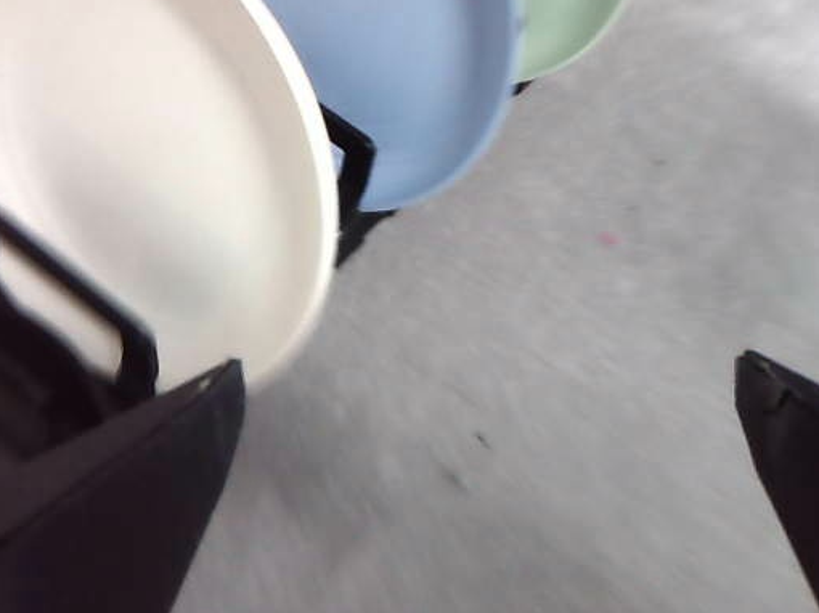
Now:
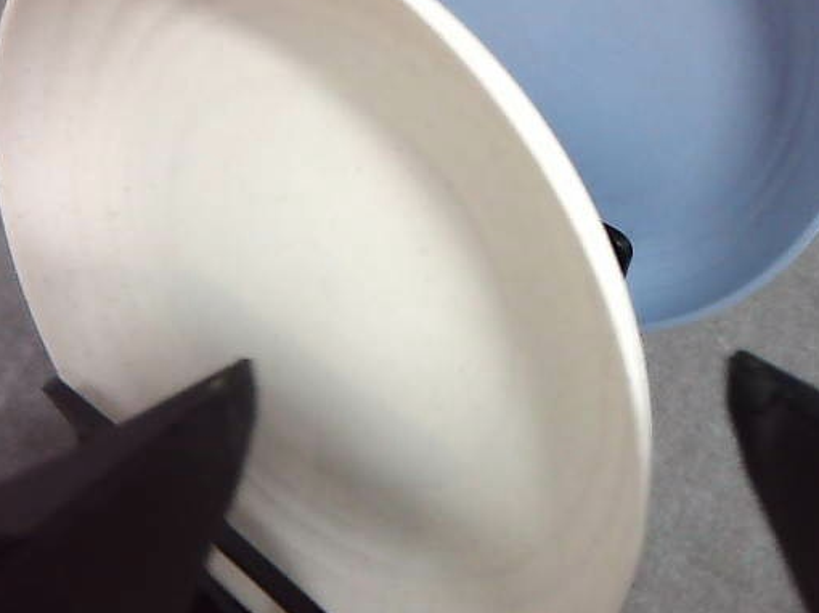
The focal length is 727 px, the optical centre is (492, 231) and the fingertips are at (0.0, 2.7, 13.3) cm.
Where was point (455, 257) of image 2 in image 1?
[246, 120]
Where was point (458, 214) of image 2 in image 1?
[250, 94]
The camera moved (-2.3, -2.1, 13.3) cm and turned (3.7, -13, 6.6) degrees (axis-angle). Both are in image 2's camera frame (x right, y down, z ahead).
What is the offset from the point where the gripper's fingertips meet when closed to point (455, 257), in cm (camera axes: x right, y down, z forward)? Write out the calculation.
In image 1: (246, 120)
Lens distortion: small
Corrected for the turn = (246, 120) rotated by (-3.7, 13, -6.6) degrees = (413, 190)
Shift in y = 190 − 257 = -67 px
Pixels from centre = 190 − 231 = -41 px
Depth = (focal length × move down − pixels from centre × move ahead) ÷ shift = (727 × (-2.1) − (-41) × 13.3) ÷ (-67) = (-1526.7 − (-545.3)) ÷ (-67) = -981.4 ÷ (-67) = 14.6 cm
Right of the camera = (x − centre x) × depth ÷ focal length = (455 − 492) × 14.6 ÷ 727 = -0.7 cm
Down from the camera = (y − centre y) × depth ÷ focal length = (257 − 231) × 14.6 ÷ 727 = 0.5 cm
Offset = (right, down, depth) − fingertips = (-0.7, 0.5, 14.6) − (0.0, 2.7, 13.3) = (-0.7, -2.2, 1.3) cm
If I closed now, would that point be between the fingertips? no
